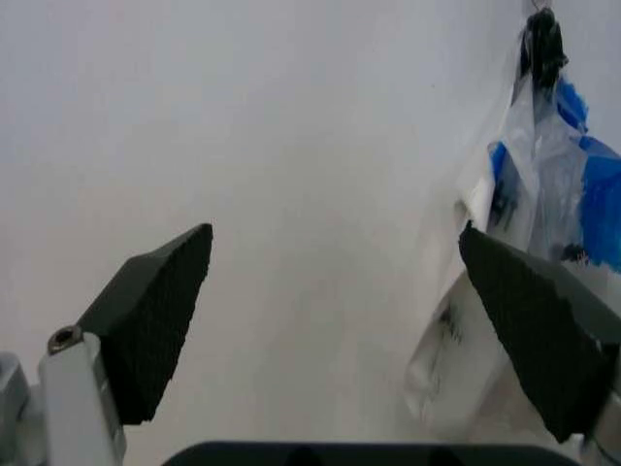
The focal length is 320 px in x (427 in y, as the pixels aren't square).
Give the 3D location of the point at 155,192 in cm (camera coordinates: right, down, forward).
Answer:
(-22.3, -4.6, 45.3)

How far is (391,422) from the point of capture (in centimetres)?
51.1

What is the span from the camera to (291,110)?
1.439ft

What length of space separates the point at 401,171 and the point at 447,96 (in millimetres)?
99

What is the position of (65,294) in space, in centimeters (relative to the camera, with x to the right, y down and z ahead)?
(-37.2, 6.8, 47.4)

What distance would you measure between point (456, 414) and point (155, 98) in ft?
1.870

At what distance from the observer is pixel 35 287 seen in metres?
0.472

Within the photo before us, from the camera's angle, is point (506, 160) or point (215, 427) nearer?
point (506, 160)

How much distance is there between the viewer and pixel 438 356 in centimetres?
47.0

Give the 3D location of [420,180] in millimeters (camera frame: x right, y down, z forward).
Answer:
(161, -60, 455)

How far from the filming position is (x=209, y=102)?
436 millimetres

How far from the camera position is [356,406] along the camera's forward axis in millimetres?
507

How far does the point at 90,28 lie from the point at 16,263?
283mm

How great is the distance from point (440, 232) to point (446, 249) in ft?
0.074

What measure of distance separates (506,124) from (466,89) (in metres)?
0.064

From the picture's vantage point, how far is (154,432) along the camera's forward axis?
0.511m

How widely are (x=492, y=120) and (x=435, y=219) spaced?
0.127 meters

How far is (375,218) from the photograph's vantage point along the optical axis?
0.462 meters

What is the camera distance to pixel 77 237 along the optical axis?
0.461 metres
